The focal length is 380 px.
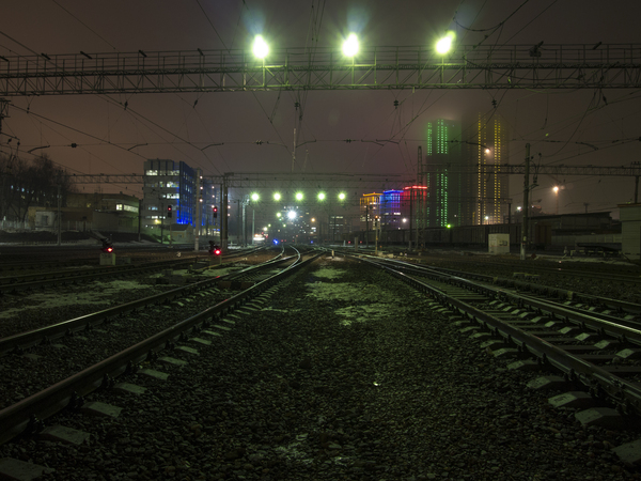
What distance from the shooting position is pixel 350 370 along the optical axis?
4.69m

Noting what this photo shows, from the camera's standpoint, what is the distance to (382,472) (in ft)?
8.57

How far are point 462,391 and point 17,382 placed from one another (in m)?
4.67

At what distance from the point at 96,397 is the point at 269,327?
11.7 ft

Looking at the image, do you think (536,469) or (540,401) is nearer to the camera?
(536,469)

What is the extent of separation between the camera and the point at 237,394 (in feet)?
12.8

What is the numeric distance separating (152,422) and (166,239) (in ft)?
261

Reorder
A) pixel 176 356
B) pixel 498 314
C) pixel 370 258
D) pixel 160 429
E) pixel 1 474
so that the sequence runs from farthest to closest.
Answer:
1. pixel 370 258
2. pixel 498 314
3. pixel 176 356
4. pixel 160 429
5. pixel 1 474

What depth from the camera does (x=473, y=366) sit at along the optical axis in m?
4.80

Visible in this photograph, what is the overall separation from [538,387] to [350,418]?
2.01 metres

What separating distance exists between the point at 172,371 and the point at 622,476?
166 inches

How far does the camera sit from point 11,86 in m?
19.7

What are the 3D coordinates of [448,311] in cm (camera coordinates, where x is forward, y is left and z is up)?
(809, -270, -150)

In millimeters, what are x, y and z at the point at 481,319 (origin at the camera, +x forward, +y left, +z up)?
(6672, -2809, -1372)

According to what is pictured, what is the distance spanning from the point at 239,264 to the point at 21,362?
55.9 ft

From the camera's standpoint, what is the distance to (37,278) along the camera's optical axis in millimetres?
13523

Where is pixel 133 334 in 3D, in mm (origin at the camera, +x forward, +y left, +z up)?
(6172, 3030, -1511)

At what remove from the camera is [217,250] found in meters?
20.2

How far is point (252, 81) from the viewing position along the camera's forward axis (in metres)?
19.7

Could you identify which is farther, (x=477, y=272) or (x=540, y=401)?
(x=477, y=272)

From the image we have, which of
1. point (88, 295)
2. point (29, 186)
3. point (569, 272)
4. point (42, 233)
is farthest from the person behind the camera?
point (29, 186)

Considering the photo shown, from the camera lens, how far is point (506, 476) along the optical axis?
8.32 ft

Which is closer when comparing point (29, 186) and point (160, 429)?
point (160, 429)
